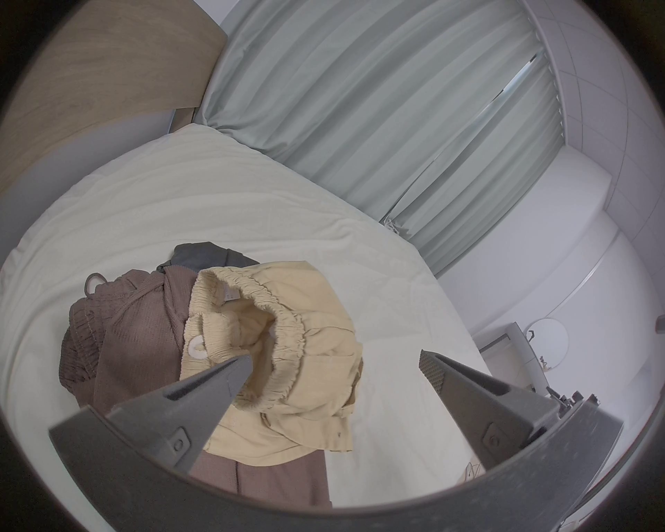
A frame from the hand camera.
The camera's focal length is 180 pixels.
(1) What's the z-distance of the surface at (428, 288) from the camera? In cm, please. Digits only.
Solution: 103.4
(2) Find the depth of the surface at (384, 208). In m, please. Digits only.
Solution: 1.343
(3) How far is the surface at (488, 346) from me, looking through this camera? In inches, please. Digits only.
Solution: 69.2
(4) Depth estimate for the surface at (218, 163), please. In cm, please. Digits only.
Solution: 51.0
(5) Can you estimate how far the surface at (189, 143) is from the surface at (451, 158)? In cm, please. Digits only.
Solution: 156.0
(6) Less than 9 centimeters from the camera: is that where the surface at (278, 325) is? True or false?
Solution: false
